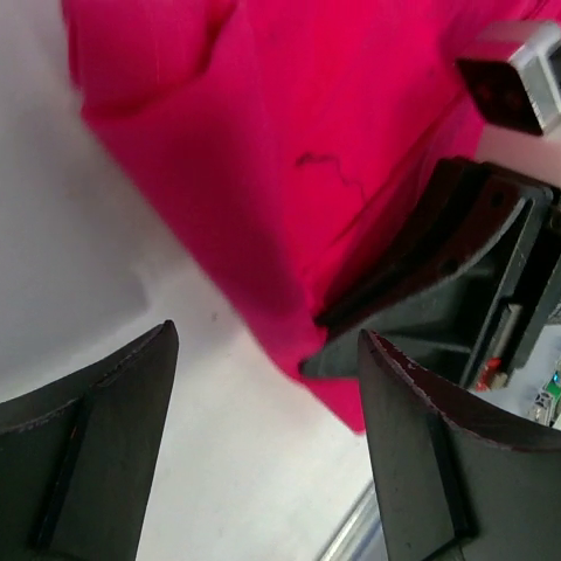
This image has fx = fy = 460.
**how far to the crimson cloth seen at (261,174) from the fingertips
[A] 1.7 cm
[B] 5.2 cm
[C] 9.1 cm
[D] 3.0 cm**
B

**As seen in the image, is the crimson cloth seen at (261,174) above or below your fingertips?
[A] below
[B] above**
B

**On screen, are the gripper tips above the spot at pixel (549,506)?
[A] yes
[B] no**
A

